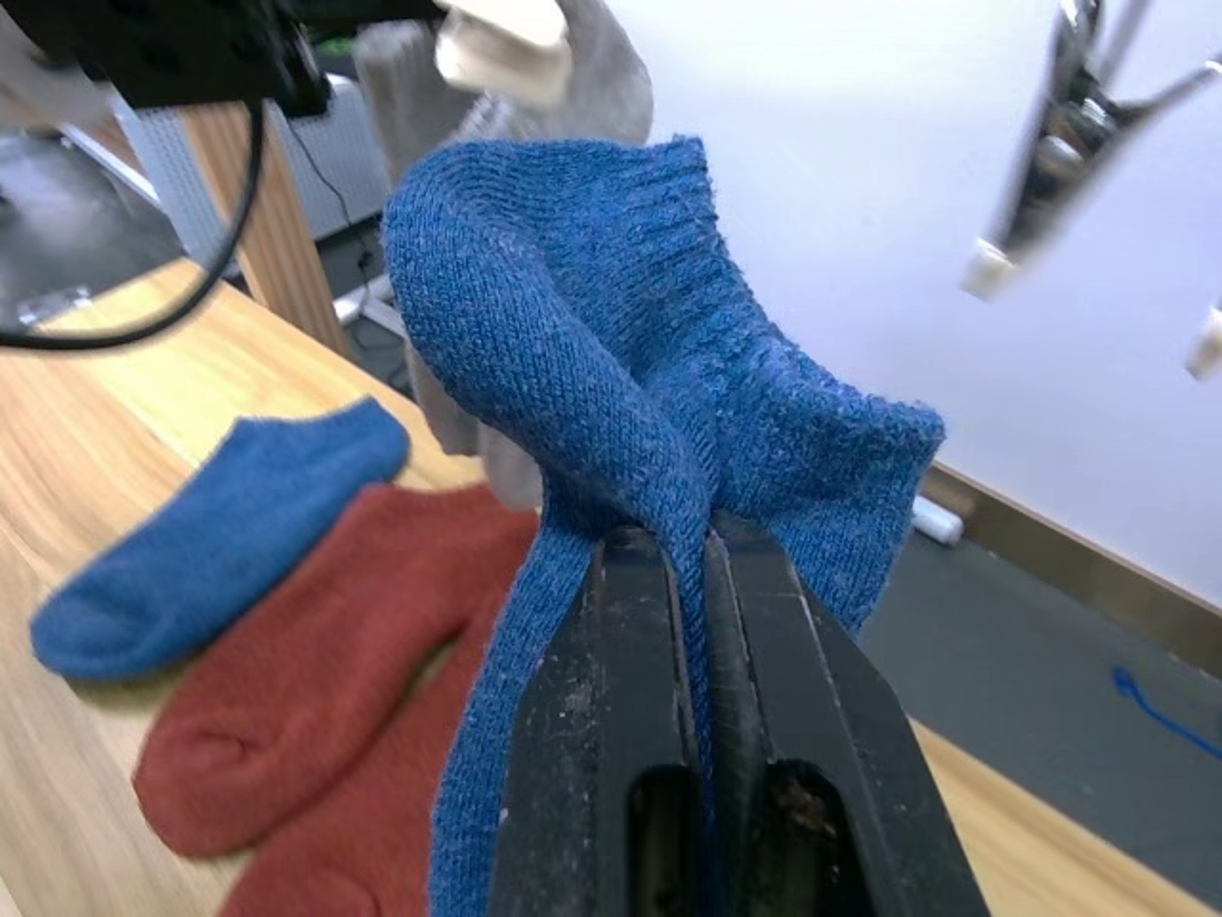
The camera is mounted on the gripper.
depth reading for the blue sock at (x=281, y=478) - 35.5 cm
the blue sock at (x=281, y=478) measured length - 17.9 cm
